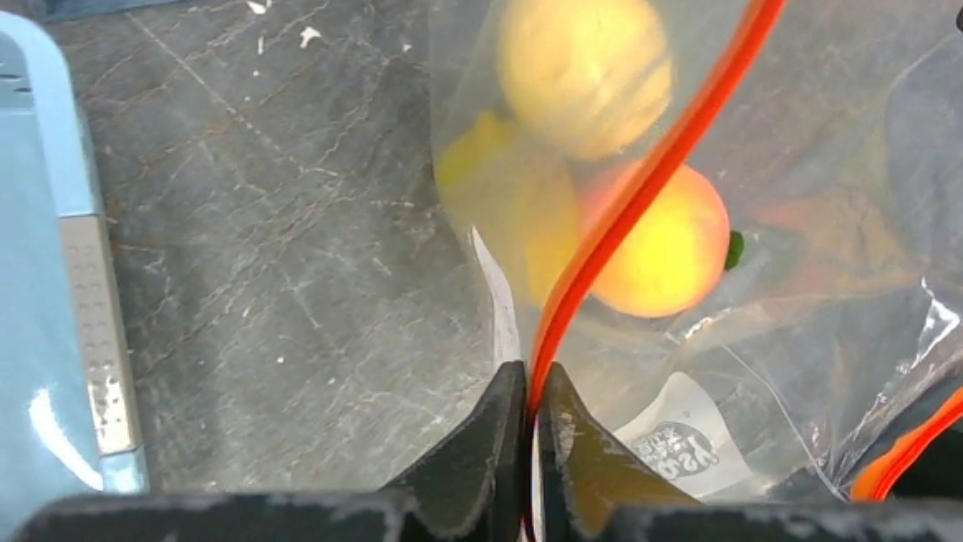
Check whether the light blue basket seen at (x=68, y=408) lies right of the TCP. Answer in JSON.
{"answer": false}
